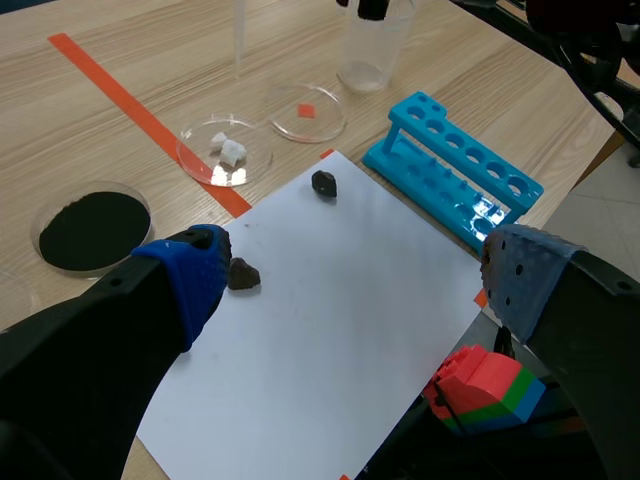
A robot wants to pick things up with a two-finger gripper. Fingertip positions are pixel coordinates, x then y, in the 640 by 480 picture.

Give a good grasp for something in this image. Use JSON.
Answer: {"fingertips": [[211, 165], [241, 141]]}

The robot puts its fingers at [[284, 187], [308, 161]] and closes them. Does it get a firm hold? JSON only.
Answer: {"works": false, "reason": "misses"}

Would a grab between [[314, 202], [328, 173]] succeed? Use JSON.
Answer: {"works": true}

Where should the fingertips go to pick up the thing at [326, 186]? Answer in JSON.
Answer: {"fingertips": [[311, 204], [336, 173]]}

